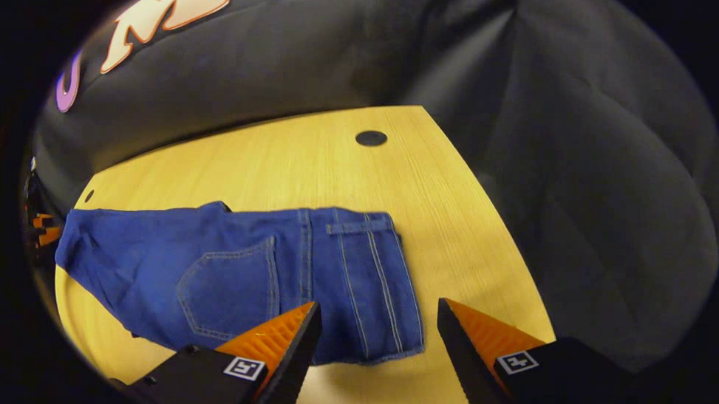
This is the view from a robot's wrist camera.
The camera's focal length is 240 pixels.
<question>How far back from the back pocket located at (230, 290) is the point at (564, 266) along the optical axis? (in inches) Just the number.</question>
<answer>10.2</answer>
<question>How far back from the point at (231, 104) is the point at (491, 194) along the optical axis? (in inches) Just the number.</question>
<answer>11.7</answer>
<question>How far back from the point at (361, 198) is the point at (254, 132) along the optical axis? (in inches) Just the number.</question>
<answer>5.5</answer>
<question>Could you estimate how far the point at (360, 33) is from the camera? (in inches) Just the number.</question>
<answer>13.9</answer>
